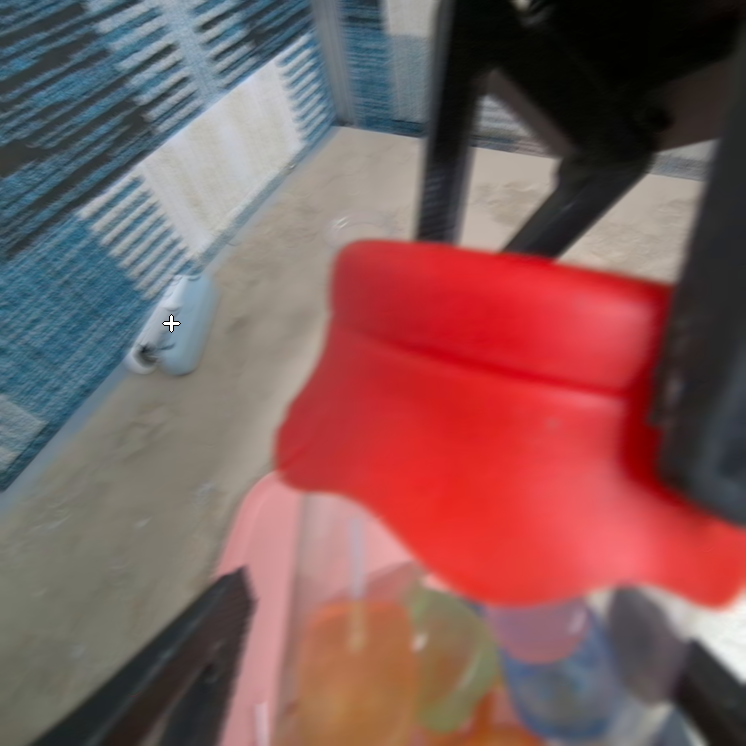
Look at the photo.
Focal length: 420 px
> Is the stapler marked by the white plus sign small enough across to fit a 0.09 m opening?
Yes
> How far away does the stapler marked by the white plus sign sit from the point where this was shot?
It's about 0.389 m away.
